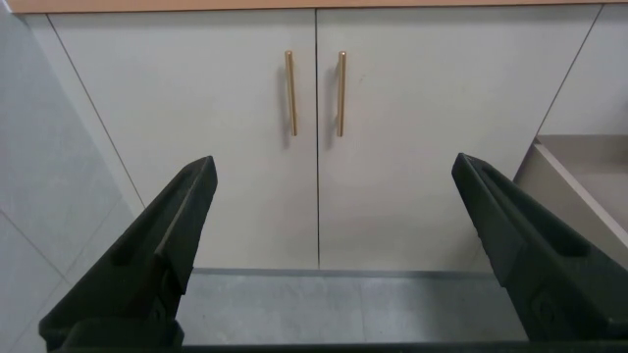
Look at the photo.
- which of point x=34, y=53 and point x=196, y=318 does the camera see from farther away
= point x=196, y=318
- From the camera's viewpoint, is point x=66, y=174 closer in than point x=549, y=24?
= No
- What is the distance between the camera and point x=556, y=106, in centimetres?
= 46.7
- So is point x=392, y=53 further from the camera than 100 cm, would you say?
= No
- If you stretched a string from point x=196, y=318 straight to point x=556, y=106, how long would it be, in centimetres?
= 86.6
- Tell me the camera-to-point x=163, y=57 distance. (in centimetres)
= 43.9
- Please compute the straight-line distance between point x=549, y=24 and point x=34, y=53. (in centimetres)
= 67.5
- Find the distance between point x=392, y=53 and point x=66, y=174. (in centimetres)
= 51.5
